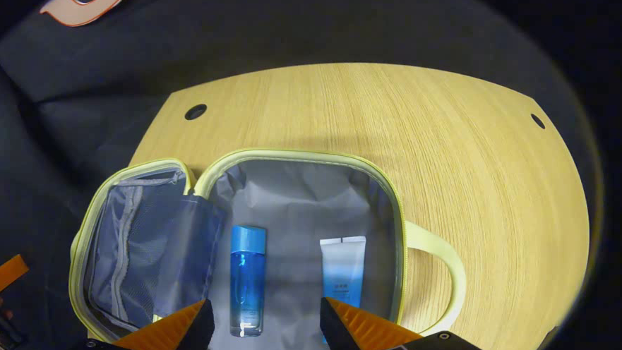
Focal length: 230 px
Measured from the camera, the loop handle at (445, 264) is 22.6 cm away.
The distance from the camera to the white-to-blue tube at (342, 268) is 22.5 cm.
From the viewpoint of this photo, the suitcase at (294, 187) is 27.7 cm away.
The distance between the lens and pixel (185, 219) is 21.7 cm.
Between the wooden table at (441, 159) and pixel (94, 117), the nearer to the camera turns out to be the wooden table at (441, 159).
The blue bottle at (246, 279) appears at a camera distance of 20.8 cm.
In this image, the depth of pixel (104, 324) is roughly 14.5 cm.
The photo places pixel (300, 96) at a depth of 41.9 cm.
